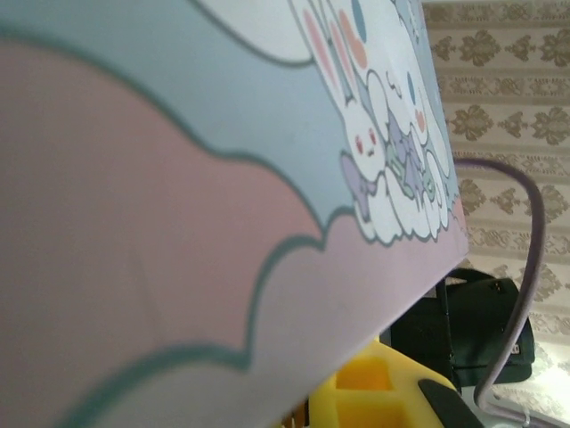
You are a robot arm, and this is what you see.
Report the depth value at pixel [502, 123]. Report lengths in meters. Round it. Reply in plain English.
The camera sees pixel [502, 123] at a depth of 0.64 meters.
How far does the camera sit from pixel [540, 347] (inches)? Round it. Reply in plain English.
The distance from the camera to pixel [540, 347] is 24 inches.
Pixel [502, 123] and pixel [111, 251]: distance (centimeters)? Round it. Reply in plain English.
Going straight from pixel [502, 123] to pixel [111, 251] covers 75 centimeters.
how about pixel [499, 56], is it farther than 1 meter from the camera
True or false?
False.
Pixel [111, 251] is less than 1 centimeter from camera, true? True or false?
False.
